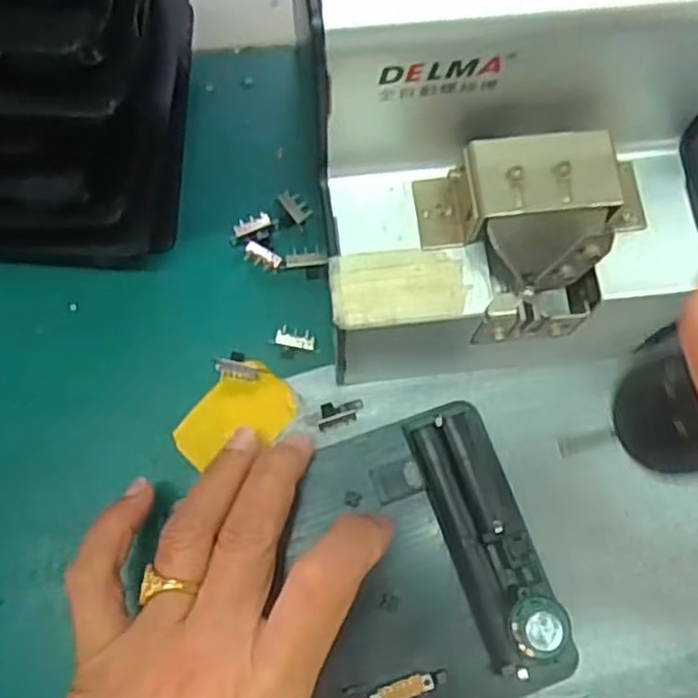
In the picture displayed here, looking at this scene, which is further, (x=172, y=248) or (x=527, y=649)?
(x=172, y=248)

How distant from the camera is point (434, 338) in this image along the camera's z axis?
30.2 cm

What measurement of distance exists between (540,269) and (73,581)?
0.597 feet

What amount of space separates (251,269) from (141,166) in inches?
2.46

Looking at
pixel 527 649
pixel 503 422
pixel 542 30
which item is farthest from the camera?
pixel 503 422

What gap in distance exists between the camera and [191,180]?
33.2cm

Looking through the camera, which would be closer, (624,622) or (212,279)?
(624,622)

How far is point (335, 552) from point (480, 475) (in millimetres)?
80

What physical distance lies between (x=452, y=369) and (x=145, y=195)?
14.1 centimetres

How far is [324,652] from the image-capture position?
22.1 cm

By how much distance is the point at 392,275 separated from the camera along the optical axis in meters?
0.233

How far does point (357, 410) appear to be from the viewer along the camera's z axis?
0.971 feet

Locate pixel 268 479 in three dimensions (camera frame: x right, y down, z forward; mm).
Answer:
(-29, 47, 265)

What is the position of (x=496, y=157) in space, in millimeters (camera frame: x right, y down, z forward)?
(44, -58, 220)

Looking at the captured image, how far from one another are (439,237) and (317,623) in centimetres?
12.6

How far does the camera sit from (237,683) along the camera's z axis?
216 mm

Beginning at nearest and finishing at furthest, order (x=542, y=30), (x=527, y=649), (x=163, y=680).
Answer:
1. (x=542, y=30)
2. (x=163, y=680)
3. (x=527, y=649)

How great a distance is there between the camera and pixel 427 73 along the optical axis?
20.0 cm

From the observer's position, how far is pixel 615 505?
0.291 meters

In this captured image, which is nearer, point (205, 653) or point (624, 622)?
point (205, 653)

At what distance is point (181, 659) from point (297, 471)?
7.6cm

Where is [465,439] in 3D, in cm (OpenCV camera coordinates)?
(4.6, 3.6, 28.8)

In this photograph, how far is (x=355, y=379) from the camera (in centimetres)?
30.0
